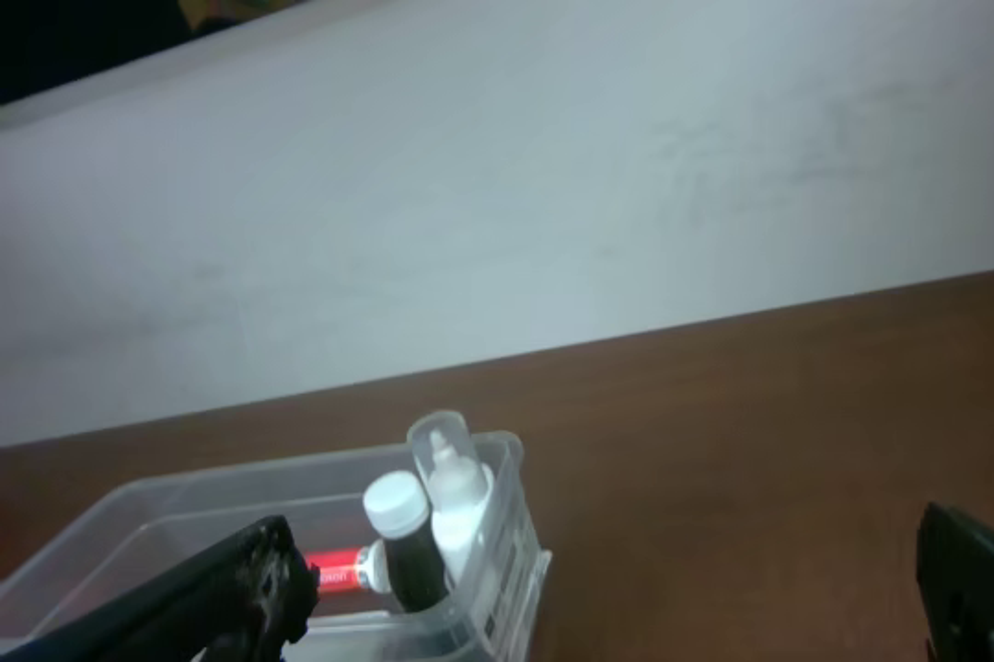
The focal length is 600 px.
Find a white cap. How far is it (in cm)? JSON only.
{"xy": [394, 495], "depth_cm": 30.1}
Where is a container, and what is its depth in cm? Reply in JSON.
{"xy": [166, 515], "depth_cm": 43.1}
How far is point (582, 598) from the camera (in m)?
0.356
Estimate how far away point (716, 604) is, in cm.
33.0
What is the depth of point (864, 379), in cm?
46.8
